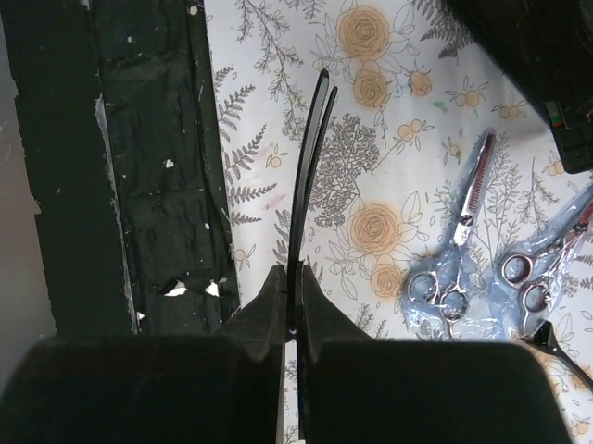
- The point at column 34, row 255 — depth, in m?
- about 0.252 metres
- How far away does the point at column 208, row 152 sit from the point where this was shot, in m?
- about 0.264 metres
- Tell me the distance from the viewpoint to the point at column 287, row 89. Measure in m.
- about 0.264 metres
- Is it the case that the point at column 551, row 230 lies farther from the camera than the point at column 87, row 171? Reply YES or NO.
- YES
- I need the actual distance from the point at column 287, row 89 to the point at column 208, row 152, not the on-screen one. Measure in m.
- about 0.073 metres
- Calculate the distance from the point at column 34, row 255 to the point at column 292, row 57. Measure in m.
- about 0.230 metres
